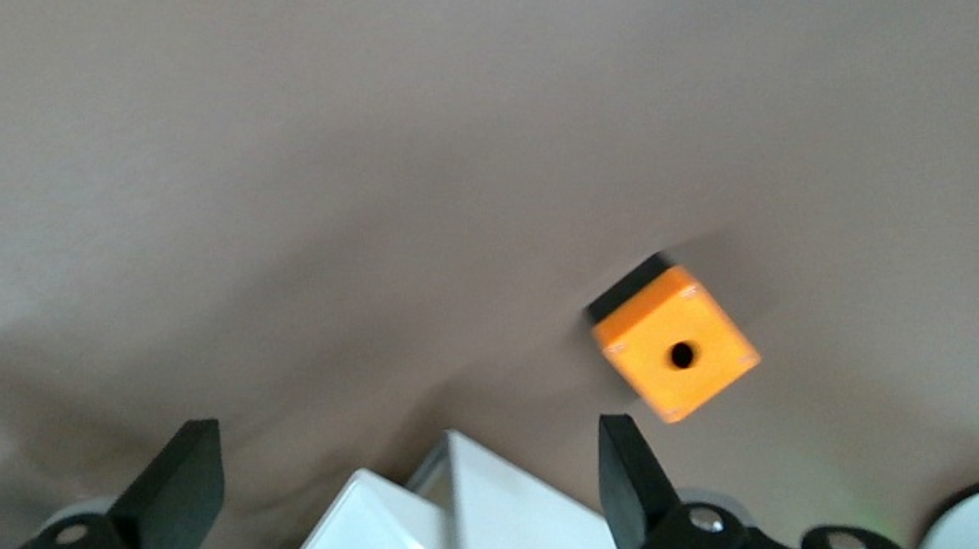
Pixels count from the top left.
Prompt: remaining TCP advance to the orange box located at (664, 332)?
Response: That'd be 24.7cm.

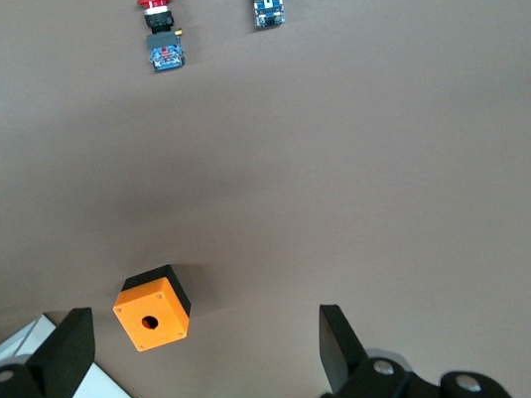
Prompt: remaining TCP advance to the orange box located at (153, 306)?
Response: That'd be 30.9cm.

